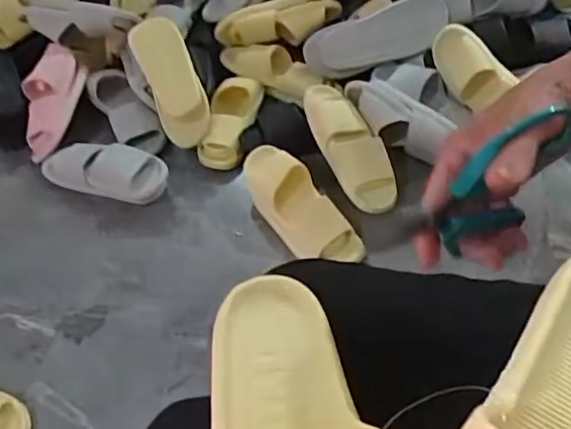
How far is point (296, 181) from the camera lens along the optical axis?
1.02 m

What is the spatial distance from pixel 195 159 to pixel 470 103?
590 millimetres

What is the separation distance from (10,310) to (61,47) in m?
0.64

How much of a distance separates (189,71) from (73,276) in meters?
0.52

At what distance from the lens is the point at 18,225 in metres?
1.11

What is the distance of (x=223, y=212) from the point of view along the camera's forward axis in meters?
1.11

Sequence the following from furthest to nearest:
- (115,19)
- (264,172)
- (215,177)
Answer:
(115,19) → (215,177) → (264,172)

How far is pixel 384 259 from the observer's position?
105.7 cm

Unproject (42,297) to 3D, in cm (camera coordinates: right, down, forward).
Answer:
(-43.7, 14.9, 99.3)

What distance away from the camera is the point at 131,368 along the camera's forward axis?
2.933ft

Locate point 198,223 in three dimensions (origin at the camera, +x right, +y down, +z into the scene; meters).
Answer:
(-0.168, 0.018, 1.064)

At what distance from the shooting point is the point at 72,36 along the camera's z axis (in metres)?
1.32

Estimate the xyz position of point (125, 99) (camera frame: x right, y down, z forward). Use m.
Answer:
(-0.360, -0.259, 1.241)

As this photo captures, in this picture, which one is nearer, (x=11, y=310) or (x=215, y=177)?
(x=11, y=310)

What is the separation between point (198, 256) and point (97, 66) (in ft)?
2.31

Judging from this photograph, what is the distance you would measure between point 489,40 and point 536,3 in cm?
19.6

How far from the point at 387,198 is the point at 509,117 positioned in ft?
2.21

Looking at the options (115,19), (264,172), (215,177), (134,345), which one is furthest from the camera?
(115,19)

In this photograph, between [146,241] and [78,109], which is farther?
[78,109]

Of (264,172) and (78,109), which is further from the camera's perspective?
(78,109)

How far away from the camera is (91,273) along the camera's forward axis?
101.9cm

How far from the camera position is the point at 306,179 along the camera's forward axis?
3.362 feet

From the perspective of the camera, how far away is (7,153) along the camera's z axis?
49.93 inches
